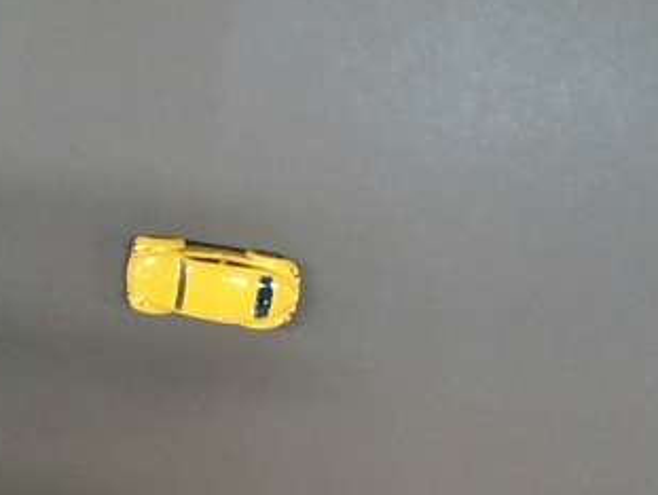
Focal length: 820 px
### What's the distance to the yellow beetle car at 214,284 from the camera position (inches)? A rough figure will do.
19 in

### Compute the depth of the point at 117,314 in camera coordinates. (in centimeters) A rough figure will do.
52 cm

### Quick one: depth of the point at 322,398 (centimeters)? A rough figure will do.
53 cm

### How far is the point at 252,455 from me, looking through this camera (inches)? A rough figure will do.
21 in

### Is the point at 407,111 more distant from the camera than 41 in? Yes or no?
No

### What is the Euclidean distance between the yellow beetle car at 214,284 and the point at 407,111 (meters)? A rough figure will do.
0.16 m

